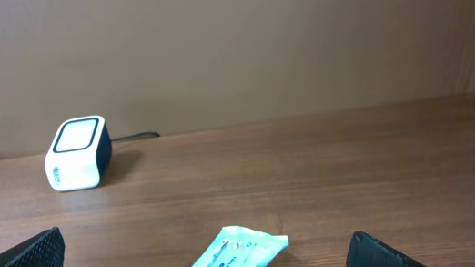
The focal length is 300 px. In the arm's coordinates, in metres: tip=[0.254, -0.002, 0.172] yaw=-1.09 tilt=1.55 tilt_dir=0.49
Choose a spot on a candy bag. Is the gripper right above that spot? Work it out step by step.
Candy bag: pixel (243, 248)
Spot straight below the gripper: below the image
Offset right in the image ≈ 0.012 m
Offset up in the image ≈ 0.145 m
Image right, in the arm's axes = (cos(yaw), sin(yaw)) = (cos(-1.09), sin(-1.09)) = (0.462, -0.887)
Image up, in the arm's axes = (-sin(yaw), cos(yaw)) = (0.887, 0.462)
Move = offset right · image right + offset up · image up = 0.012 · (0.462, -0.887) + 0.145 · (0.887, 0.462) = (0.134, 0.056) m
New position = tip + move = (0.254, -0.002) + (0.134, 0.056) = (0.388, 0.054) m
Distance to move = √(0.134² + 0.056²) = 0.145 m
Lined up (within 0.02 m)? 0.145 ≥ 0.02, so no
